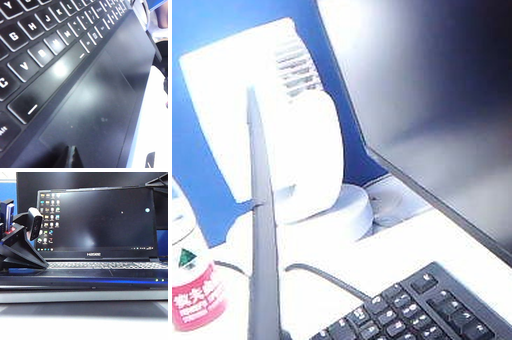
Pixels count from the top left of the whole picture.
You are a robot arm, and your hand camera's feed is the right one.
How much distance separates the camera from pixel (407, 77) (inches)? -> I'd say 14.0 in.
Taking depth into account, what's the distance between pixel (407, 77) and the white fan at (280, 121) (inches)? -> Looks like 14.1 in.
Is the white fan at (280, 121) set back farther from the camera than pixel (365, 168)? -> No
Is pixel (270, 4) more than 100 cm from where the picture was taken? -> No
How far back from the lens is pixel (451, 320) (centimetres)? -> It's 44.2 cm away.
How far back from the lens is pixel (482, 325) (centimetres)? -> Somewhere near 42.1 cm.
